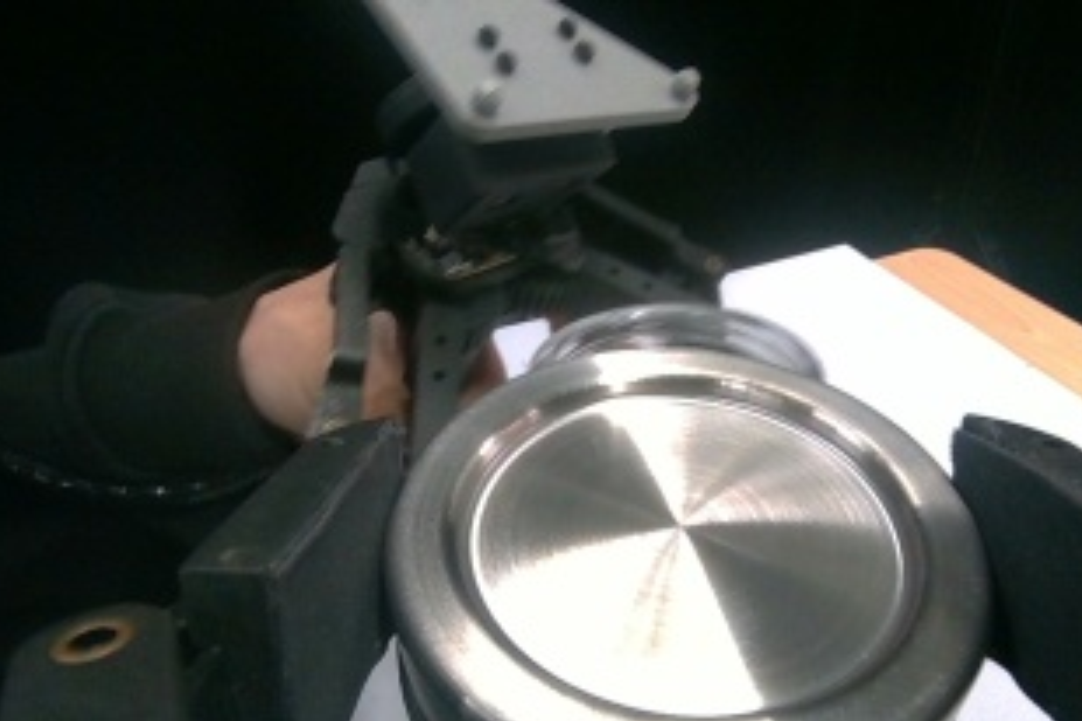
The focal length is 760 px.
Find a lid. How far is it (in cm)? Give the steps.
Position in the image: (688, 572)
Opposite edges: (390, 593), (985, 593)
Apparent size = 985 − 390 = 595 px
Physical size ≈ 6.3 cm
Depth = focal length × physical size ÷ apparent size = 760 × 6.3 ÷ 595 = 8.0 cm
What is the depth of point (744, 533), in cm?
8.6
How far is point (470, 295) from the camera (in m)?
0.193
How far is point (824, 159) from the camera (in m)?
1.169
